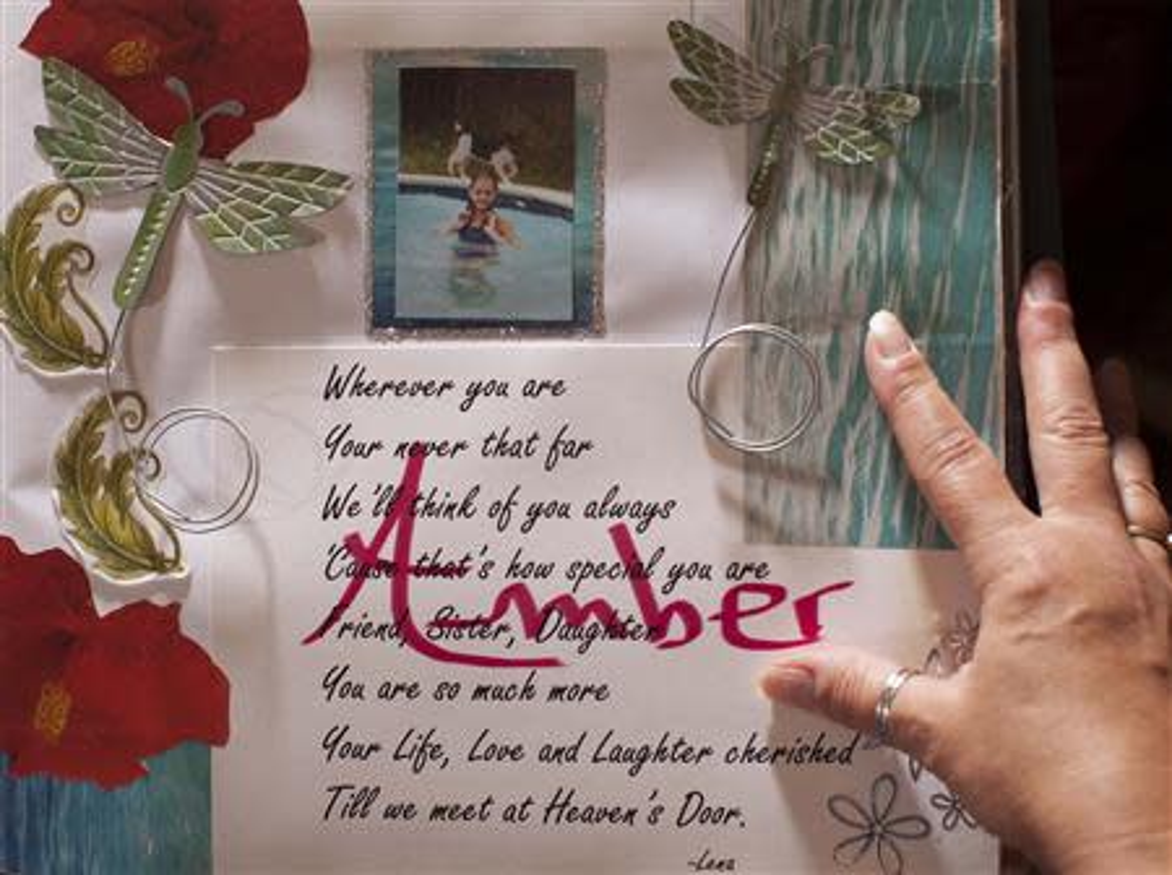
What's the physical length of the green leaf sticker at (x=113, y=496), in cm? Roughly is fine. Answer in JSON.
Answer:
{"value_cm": 6}
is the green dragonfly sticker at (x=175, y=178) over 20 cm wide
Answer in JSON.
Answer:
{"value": false}
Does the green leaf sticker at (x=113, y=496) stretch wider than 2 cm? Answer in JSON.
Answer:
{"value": true}
